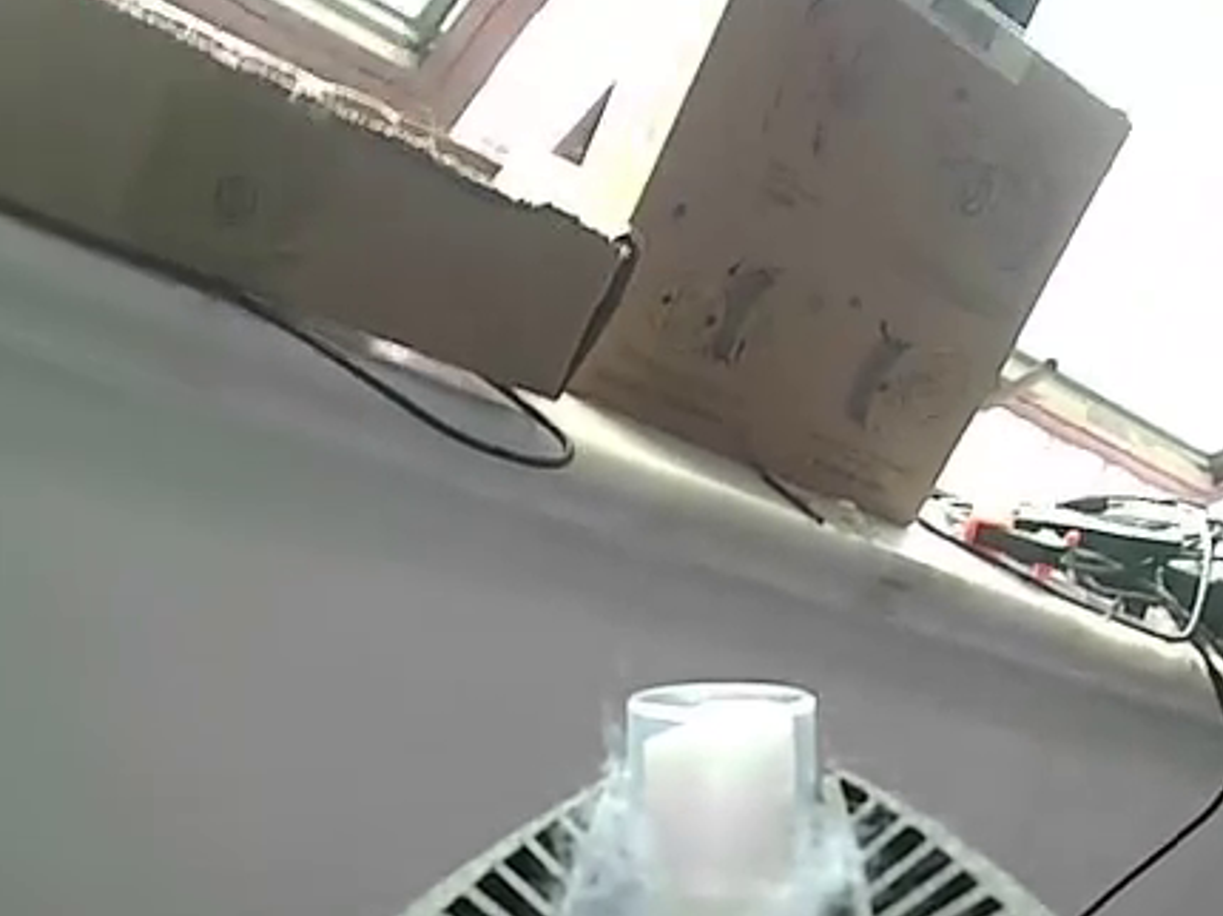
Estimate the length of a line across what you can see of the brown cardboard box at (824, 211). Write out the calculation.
Physical size ~ 17.8 cm
Endpoints: (616, 100), (1022, 317)
Apparent size = sqrt((1022 - 616)**2 + (317 - 100)**2) = 460 px
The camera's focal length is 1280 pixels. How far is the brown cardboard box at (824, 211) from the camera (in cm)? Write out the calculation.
Distance from the camera = focal length * physical size / apparent size = 1280 * 17.8 / 460 = 49.5 cm
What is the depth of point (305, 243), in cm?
34.1
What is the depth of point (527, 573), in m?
0.458
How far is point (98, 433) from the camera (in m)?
0.374
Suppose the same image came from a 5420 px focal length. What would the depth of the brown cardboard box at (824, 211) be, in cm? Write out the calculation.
Distance from the camera = focal length * physical size / apparent size = 5420 * 17.8 / 460 = 209.7 cm
